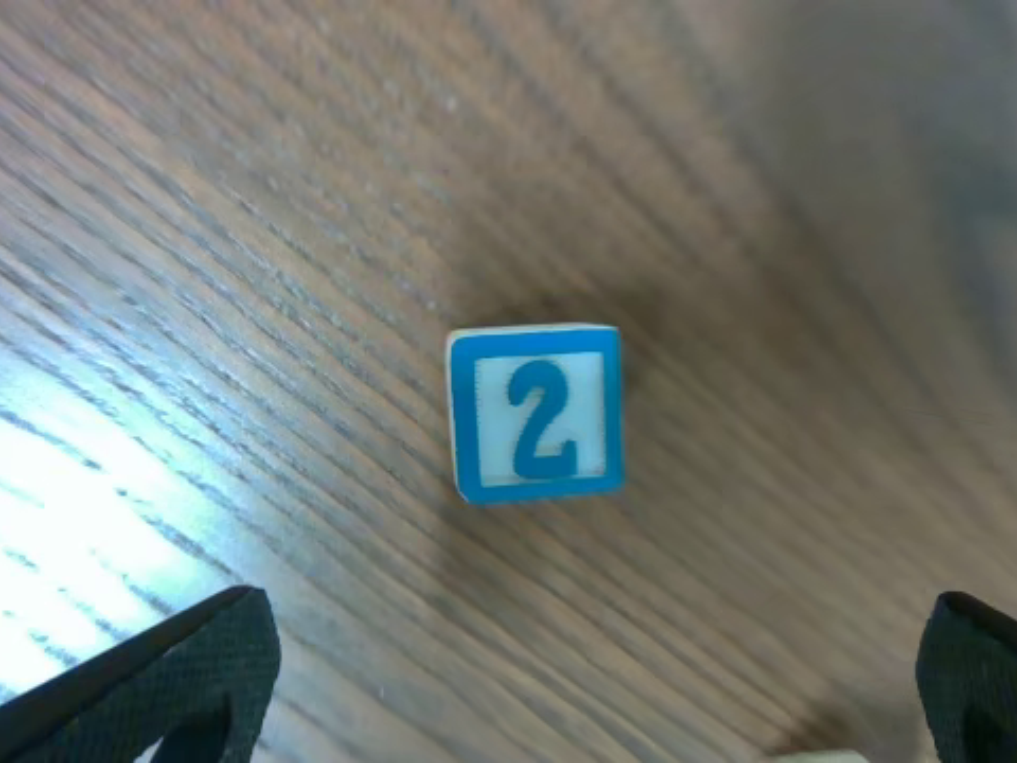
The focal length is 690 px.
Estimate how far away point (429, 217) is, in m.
0.142
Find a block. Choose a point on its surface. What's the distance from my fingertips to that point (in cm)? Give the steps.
Where the fingertips would meet: pixel (585, 626), depth ~ 9.5 cm
Block: pixel (532, 374), depth ~ 11.9 cm
Ahead = object depth - fingertip depth = 11.9 - 9.5 = 2.4 cm
Right of the fingertips ~ -0.9 cm
Down from the fingertips ~ -3.5 cm
Total distance = sqrt(ahead**2 + right**2 + down**2) = sqrt(2.4**2 + (-0.9)**2 + (-3.5)**2) = 4.3 cm
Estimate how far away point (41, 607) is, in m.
0.134
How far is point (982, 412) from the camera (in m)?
0.177
